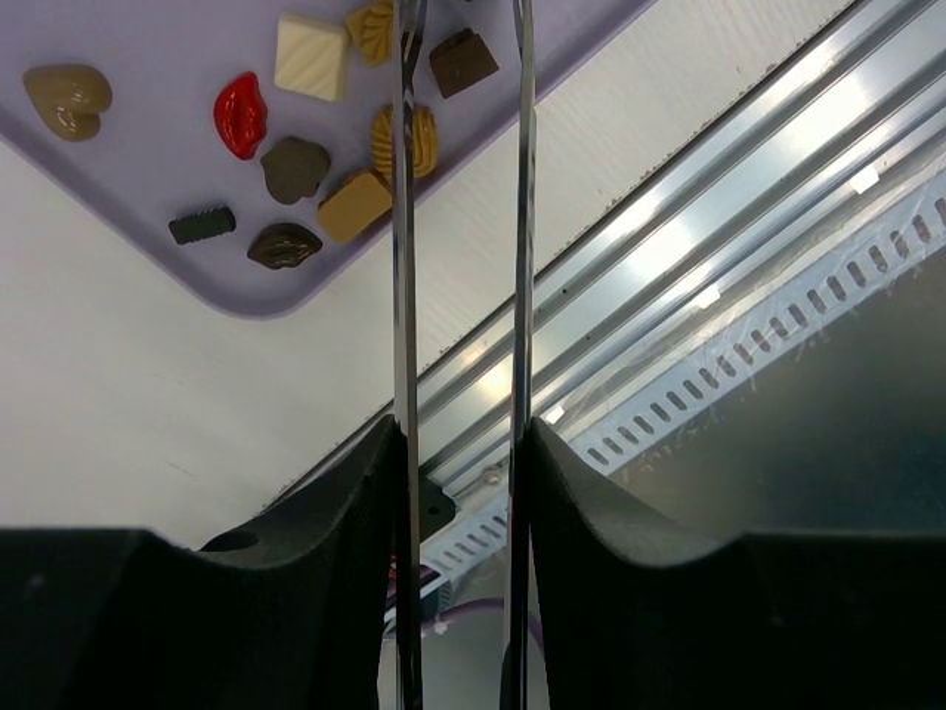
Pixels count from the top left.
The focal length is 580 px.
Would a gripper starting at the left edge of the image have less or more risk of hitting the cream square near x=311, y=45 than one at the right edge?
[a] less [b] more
b
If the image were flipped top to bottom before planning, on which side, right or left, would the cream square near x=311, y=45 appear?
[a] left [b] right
a
